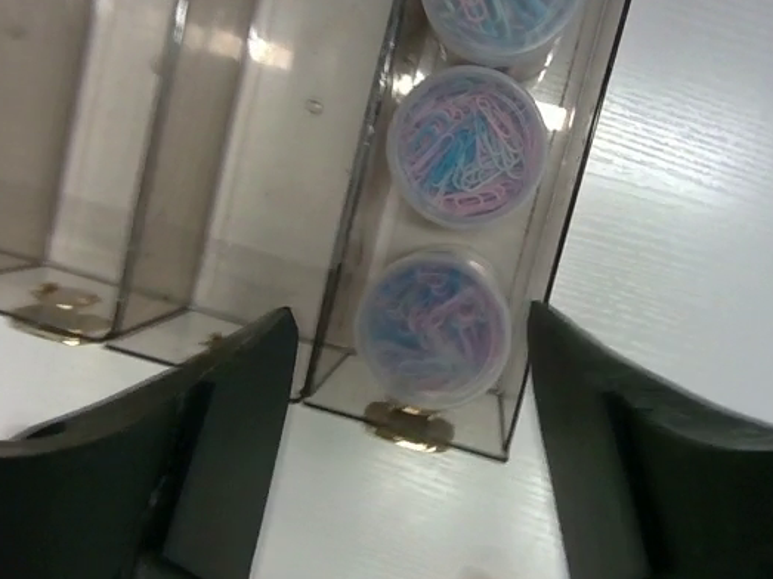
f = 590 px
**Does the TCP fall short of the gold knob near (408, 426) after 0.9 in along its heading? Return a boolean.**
false

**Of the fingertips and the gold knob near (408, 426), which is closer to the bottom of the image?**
the gold knob near (408, 426)

